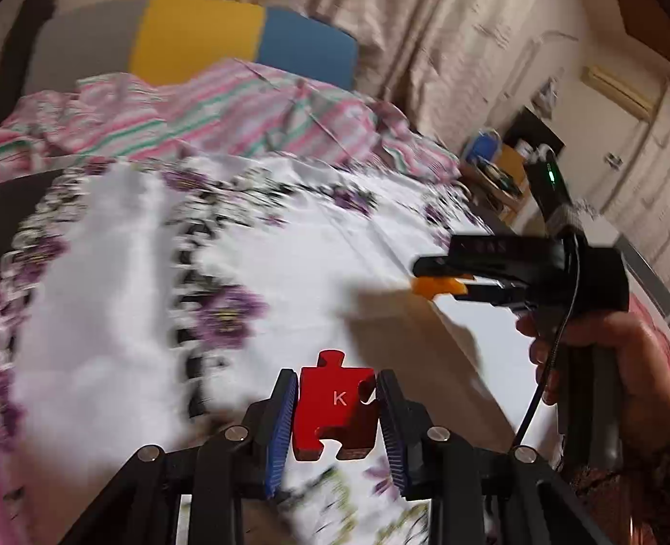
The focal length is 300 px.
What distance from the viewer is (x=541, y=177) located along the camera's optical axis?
168mm

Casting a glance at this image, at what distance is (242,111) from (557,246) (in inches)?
24.84

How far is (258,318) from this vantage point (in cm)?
20.3

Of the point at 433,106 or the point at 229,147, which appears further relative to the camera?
the point at 433,106

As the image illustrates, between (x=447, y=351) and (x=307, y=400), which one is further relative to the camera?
(x=447, y=351)

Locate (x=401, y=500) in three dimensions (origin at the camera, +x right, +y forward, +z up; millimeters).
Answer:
(39, 130, -129)

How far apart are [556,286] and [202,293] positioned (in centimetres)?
23.8

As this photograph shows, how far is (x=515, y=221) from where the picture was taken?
2072 mm

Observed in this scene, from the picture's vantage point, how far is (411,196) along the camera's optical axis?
0.559m

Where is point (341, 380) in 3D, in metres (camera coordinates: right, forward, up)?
(0.003, 0.115, -0.044)

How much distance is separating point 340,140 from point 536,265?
547mm

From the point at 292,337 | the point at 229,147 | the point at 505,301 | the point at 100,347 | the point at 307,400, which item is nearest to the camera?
the point at 307,400

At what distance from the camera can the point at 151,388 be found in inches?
5.44

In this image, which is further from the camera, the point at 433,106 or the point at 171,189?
the point at 433,106

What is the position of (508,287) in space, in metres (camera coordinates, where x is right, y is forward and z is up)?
(0.158, 0.239, -0.011)

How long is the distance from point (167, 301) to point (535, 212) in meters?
2.757

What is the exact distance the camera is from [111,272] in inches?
7.19

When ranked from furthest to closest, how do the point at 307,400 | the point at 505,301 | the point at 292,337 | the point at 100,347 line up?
1. the point at 505,301
2. the point at 292,337
3. the point at 100,347
4. the point at 307,400

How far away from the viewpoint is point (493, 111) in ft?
5.498

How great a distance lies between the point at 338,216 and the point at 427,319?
17.7cm

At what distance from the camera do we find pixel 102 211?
0.735 ft

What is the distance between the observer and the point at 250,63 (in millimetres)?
637

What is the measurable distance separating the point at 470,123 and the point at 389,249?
1.652 metres
